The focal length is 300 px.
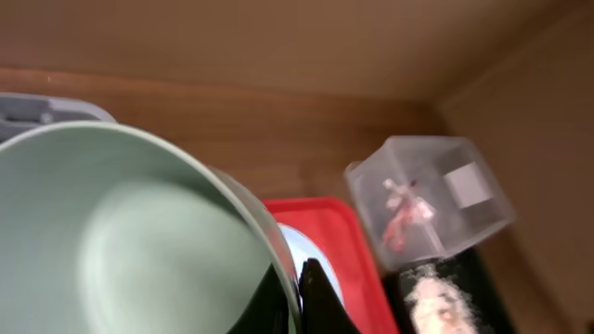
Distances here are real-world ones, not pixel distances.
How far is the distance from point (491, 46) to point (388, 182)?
51.0cm

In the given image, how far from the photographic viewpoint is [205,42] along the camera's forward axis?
36.9 centimetres

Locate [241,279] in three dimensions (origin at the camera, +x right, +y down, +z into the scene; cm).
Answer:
(-2.2, 4.5, 12.0)

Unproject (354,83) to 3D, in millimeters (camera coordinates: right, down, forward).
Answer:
(114, -170, 609)

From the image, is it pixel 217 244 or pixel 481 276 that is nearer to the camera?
pixel 217 244

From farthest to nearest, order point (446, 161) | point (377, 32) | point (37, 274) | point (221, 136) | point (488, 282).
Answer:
point (446, 161) → point (488, 282) → point (377, 32) → point (221, 136) → point (37, 274)

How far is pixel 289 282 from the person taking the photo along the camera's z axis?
0.235 feet

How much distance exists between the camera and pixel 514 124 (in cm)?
77.1

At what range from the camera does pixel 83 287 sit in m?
0.12

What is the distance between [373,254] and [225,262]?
0.38 metres

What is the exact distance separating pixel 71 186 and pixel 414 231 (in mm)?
398

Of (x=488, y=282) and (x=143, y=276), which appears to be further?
(x=488, y=282)

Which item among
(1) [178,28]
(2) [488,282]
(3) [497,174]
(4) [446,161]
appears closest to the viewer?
(1) [178,28]

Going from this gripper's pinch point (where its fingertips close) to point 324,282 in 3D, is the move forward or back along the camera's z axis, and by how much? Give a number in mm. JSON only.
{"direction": "back", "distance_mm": 21}

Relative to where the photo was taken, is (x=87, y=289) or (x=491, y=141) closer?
(x=87, y=289)

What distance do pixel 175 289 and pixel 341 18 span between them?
412 mm

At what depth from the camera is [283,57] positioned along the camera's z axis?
451mm

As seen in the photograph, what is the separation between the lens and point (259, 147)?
1.411 ft

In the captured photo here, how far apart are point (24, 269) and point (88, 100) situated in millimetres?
272

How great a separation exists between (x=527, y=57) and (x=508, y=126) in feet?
0.56

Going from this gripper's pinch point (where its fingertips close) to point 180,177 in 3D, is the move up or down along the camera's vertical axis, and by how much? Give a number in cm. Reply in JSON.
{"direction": "up", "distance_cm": 3.0}

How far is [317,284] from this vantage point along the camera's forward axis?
0.07 meters

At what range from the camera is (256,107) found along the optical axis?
1.526 feet

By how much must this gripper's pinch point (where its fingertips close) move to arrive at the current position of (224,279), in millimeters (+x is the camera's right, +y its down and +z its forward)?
(-29, 11, 26)

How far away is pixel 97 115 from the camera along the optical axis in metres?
0.22

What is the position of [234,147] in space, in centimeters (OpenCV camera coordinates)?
(-8.5, -2.8, 40.6)

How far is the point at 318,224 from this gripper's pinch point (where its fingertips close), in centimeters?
33.1
